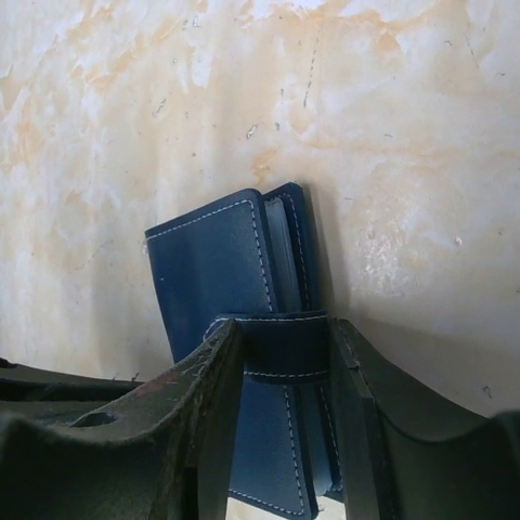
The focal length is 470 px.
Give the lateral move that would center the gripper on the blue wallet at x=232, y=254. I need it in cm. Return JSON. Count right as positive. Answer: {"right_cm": -1.9}
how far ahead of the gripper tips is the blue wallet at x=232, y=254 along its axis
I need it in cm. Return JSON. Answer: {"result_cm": 2.2}
